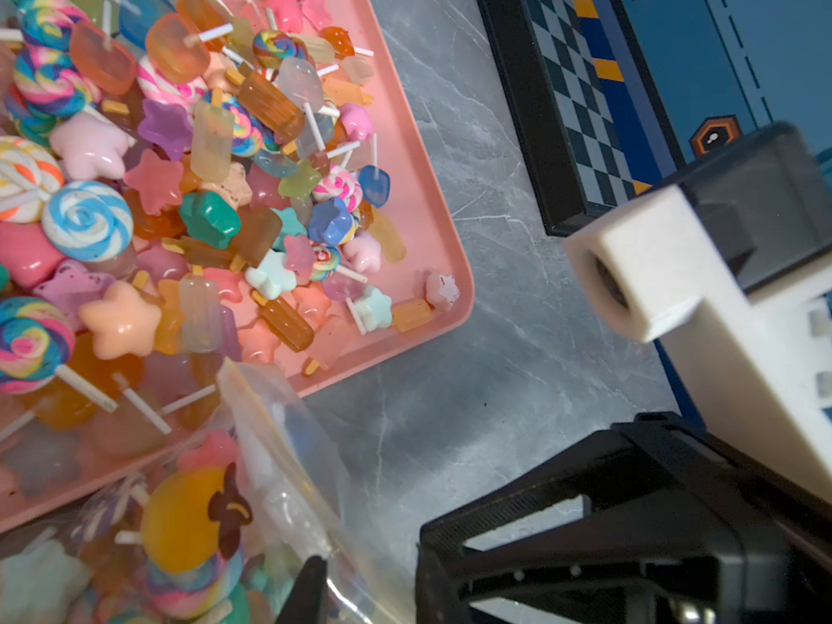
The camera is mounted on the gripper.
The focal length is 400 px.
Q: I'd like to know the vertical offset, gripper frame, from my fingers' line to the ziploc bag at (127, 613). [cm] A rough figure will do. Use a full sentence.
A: In the wrist camera image, the vertical offset of the ziploc bag at (127, 613) from the gripper's pointing line is 2 cm down.
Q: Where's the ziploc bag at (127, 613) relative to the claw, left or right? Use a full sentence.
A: With the gripper as reference, the ziploc bag at (127, 613) sits to the left.
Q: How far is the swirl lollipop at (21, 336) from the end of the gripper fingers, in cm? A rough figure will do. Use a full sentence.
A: The gap from the gripper tips to the swirl lollipop at (21, 336) is around 12 cm.
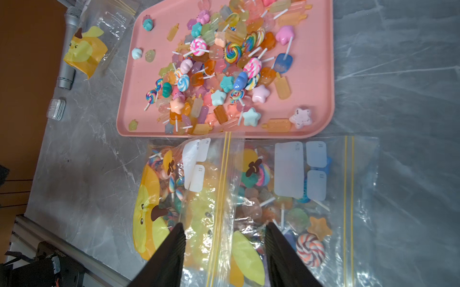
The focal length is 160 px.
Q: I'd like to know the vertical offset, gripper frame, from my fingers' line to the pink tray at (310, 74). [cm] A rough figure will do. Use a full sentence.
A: In the wrist camera image, the vertical offset of the pink tray from the gripper's pointing line is 7 cm up.
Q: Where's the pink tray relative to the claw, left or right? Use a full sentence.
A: With the gripper as reference, the pink tray sits to the right.
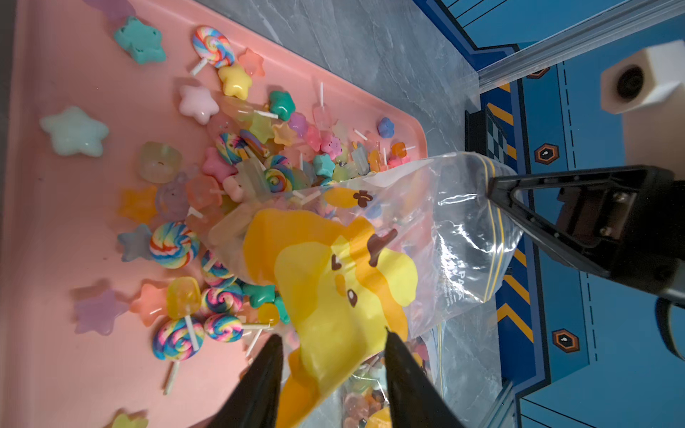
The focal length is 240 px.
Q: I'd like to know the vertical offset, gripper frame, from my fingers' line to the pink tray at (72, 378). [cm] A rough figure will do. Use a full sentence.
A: In the wrist camera image, the vertical offset of the pink tray from the gripper's pointing line is 4 cm down.
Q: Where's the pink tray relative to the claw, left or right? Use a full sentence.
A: With the gripper as reference, the pink tray sits to the left.
